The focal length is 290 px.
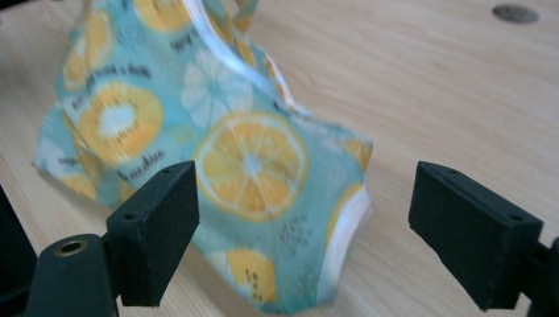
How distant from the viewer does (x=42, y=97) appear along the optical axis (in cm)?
28.8

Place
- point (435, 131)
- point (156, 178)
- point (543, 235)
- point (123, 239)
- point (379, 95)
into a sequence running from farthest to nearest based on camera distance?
point (379, 95), point (435, 131), point (543, 235), point (156, 178), point (123, 239)

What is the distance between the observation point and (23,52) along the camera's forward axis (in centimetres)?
34.3

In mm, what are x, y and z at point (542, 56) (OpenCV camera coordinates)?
(269, -104, 292)

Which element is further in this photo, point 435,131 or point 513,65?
point 513,65

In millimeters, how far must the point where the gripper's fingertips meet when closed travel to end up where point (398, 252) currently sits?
105

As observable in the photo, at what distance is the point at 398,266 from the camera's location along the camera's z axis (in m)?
0.171

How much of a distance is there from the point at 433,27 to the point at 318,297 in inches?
13.38

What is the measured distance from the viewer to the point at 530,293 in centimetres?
6.3

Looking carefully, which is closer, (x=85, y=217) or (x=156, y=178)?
(x=156, y=178)

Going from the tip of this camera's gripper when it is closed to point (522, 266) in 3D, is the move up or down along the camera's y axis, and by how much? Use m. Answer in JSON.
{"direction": "down", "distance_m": 0.018}

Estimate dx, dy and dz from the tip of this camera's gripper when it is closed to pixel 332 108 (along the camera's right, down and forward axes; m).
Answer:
(0.039, -0.051, 0.145)

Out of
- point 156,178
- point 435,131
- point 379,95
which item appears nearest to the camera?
point 156,178

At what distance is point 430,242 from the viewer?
0.288 feet

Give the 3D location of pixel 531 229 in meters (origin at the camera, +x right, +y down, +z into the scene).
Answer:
(0.056, 0.016, 0.063)

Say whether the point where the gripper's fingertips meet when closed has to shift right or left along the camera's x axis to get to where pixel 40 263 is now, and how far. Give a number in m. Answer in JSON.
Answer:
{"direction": "left", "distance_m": 0.056}

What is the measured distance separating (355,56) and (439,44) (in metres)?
0.097

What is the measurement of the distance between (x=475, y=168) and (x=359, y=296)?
0.132 m

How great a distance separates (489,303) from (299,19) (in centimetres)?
36.1

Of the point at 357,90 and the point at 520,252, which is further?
the point at 357,90

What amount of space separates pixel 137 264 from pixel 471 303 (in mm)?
176

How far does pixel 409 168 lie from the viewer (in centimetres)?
21.4

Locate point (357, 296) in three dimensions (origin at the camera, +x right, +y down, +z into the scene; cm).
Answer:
(4.5, 7.8, 16.2)

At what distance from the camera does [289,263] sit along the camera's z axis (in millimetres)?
139

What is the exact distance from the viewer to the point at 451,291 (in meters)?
0.161

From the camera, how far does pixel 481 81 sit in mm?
272

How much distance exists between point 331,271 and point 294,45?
0.863 ft
